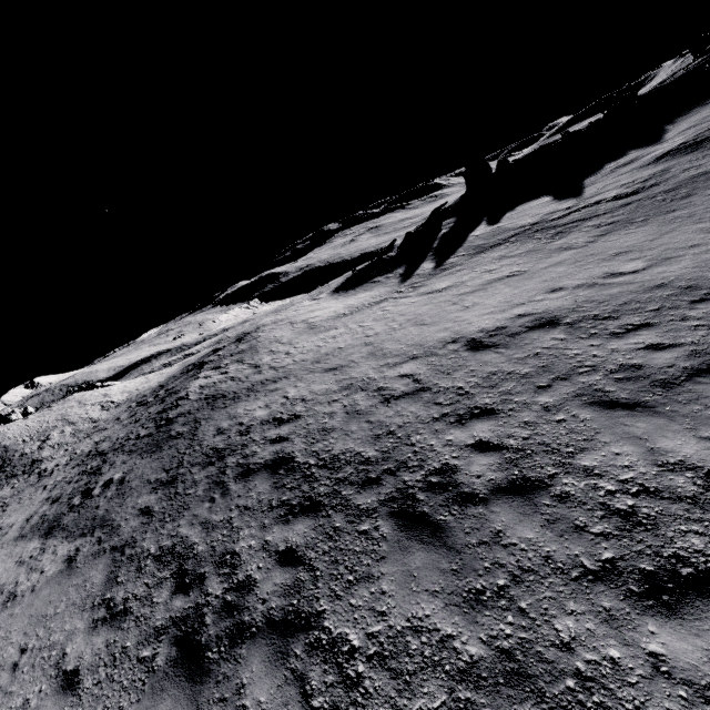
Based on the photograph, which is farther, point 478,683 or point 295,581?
point 295,581

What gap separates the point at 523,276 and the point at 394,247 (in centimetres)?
2408

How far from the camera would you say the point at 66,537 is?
419 inches

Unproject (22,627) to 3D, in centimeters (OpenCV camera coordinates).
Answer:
(-719, 589, 768)

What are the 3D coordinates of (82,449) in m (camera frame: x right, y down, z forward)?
(-15.51, 5.40, 20.22)

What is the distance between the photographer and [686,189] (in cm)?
1512

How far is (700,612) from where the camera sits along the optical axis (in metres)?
3.60

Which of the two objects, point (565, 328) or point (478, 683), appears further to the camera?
point (565, 328)

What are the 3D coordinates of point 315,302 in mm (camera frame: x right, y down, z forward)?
(-3387, -4532, 30531)

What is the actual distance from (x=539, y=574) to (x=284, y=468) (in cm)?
592

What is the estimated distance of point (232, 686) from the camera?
4.88 m

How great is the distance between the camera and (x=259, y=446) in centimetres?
1033

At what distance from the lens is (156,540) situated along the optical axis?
841 cm

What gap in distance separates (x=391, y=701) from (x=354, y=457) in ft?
14.3

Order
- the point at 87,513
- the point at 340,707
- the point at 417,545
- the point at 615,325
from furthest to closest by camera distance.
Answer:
the point at 87,513, the point at 615,325, the point at 417,545, the point at 340,707

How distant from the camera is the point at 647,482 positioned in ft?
16.1

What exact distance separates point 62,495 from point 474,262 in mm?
22534

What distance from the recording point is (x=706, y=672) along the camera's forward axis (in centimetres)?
325

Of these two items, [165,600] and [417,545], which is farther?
[165,600]

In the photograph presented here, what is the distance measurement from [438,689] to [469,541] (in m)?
1.78

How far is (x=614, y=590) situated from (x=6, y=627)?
1188cm

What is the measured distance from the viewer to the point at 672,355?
265 inches

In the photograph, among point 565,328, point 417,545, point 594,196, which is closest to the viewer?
point 417,545
